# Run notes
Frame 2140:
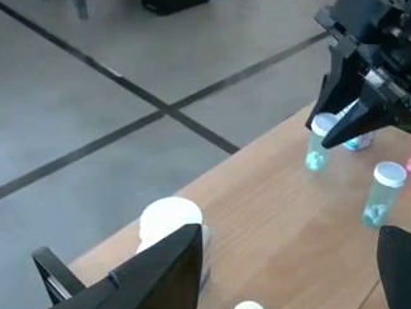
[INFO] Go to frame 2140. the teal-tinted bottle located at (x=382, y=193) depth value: 0.3 metres.
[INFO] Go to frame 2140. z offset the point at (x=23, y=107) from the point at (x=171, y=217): 2.0 metres.
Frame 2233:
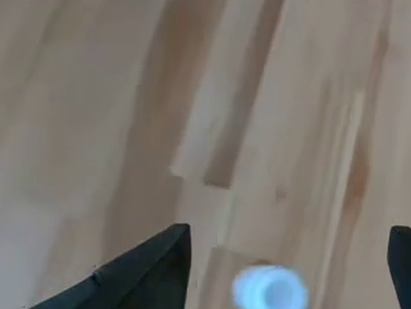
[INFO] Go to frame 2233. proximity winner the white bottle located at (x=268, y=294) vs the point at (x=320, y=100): The white bottle located at (x=268, y=294).
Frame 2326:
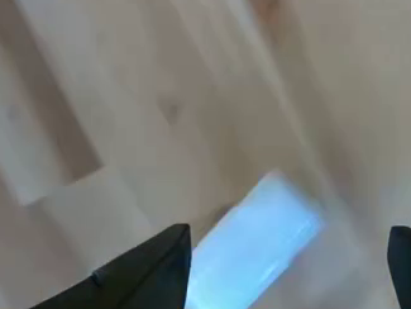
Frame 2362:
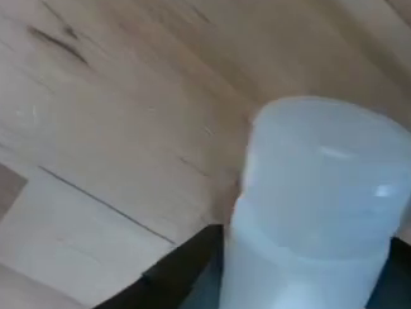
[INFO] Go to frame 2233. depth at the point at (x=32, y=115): 0.3 metres.
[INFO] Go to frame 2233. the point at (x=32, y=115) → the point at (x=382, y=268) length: 0.3 metres.
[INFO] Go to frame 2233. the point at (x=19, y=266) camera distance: 0.3 metres.
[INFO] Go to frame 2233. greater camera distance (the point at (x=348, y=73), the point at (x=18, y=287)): The point at (x=348, y=73).
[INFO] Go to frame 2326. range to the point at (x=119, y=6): 0.2 metres.
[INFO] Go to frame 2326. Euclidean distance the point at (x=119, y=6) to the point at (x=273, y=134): 0.1 metres.
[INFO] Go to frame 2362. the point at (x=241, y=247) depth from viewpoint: 0.1 metres.
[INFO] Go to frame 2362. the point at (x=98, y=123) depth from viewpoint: 0.1 metres.
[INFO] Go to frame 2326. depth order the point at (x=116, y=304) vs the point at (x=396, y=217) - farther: The point at (x=396, y=217).
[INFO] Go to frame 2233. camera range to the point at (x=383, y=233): 0.3 metres.
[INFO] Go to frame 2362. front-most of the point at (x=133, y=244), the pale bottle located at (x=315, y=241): The pale bottle located at (x=315, y=241).
